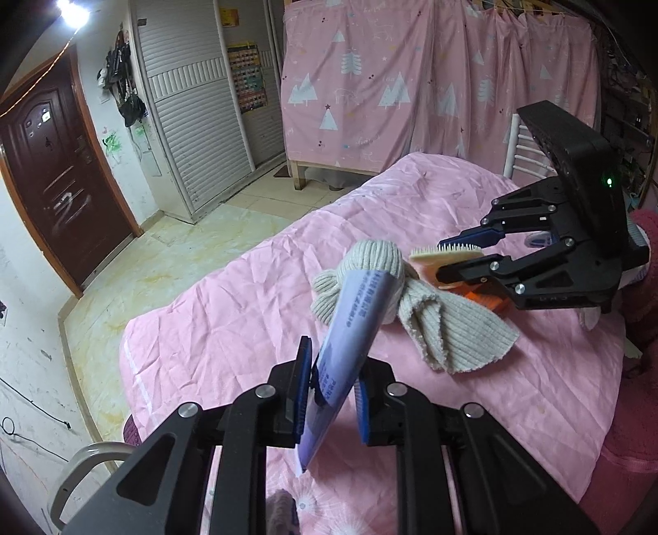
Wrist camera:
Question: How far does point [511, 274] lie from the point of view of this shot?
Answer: 13.7 cm

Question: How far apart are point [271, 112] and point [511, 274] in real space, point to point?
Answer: 256.3 cm

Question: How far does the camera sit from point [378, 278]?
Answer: 9.0 cm

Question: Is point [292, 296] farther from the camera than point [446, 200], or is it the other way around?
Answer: Point [446, 200]

